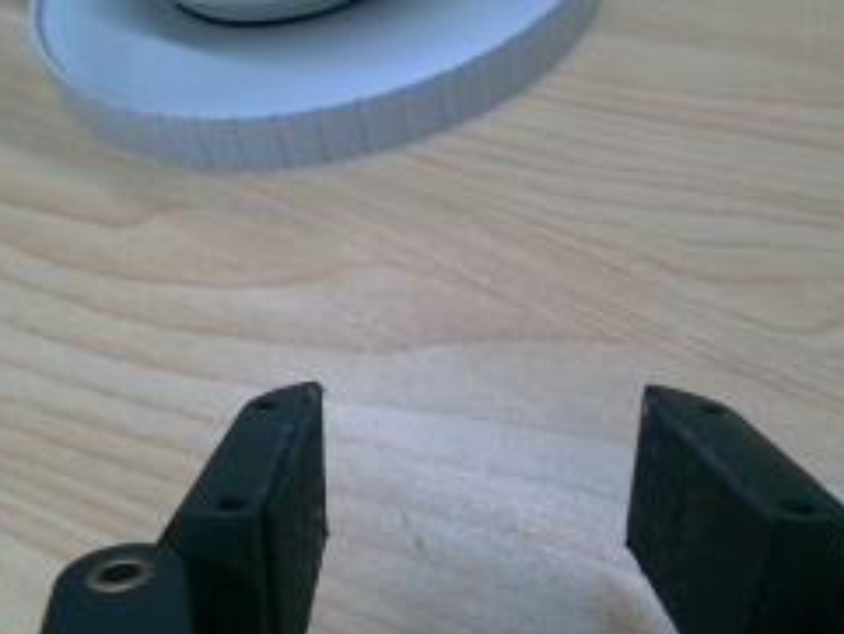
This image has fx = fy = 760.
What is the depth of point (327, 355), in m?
0.154
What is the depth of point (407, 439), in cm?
14.0
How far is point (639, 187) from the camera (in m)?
0.169
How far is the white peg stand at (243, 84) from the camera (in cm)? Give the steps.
Actual size ≈ 12.1 cm
Endpoints: (61, 84), (527, 84)
Apparent size = 527 - 61 = 466 px
Distance = focal length · actual size / apparent size = 760 · 12.1 / 466 = 19.7 cm
